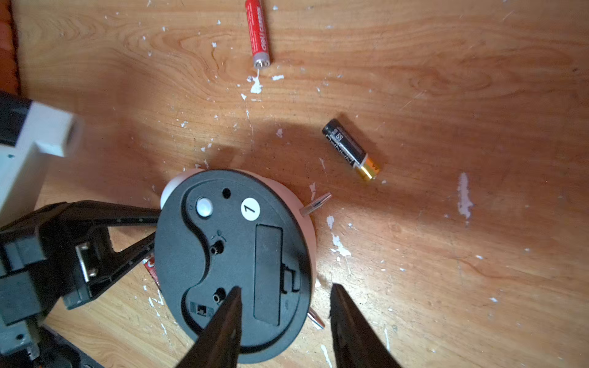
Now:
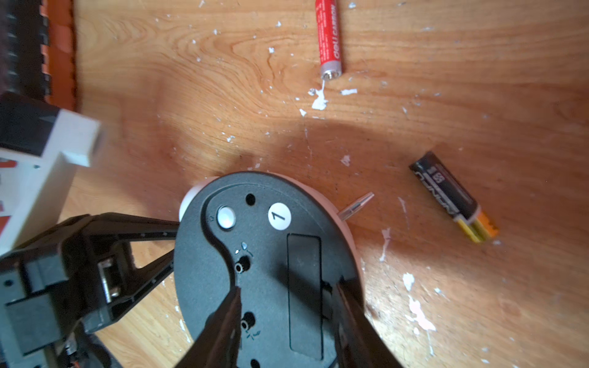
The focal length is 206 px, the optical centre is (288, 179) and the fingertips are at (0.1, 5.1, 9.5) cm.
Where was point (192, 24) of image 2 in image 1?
[141, 21]
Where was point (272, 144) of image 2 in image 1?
[220, 125]
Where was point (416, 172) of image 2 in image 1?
[326, 135]
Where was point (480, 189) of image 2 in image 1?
[369, 144]
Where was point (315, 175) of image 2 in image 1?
[257, 148]
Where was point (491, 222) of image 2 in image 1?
[374, 164]
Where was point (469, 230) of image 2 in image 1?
[362, 172]
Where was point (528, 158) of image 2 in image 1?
[396, 119]
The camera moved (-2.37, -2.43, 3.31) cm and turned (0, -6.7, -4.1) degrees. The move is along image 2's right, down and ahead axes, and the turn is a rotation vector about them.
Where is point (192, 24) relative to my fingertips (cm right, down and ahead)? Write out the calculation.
In image 1: (141, 21)
Lens distortion: small
Without the rotation = (141, 21) rotated by (0, 6.7, 4.1) degrees = (185, 23)
Parallax in x = 185 - 192 = -7 px, too small to triangulate
Estimated depth ≈ 19.8 cm
Right of the camera ≈ -9.2 cm
Down from the camera ≈ -13.9 cm
Offset = (right, down, depth) - fingertips = (-9.2, -13.9, 19.8) - (0.1, 5.1, 9.5) = (-9.3, -19.0, 10.3) cm
Would closing now pinch that exact spot? no
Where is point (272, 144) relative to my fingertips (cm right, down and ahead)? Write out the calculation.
In image 1: (220, 125)
Lens distortion: small
Without the rotation = (220, 125) rotated by (0, 6.7, 4.1) degrees = (250, 123)
Parallax in x = 250 - 272 = -22 px
Pixels from centre = 250 - 288 = -38 px
Depth = (focal length × move right - pixels from centre × move ahead) / parallax = (206 × (-2.37) - (-38) × 3.31) / (-22) = (-488.22 - (-125.78)) / (-22) = -362.44 / (-22) = 16.5 cm
Right of the camera ≈ -1.3 cm
Down from the camera ≈ -2.6 cm
Offset = (right, down, depth) - fingertips = (-1.3, -2.6, 16.5) - (0.1, 5.1, 9.5) = (-1.4, -7.7, 7.0) cm
Would closing now pinch that exact spot? no
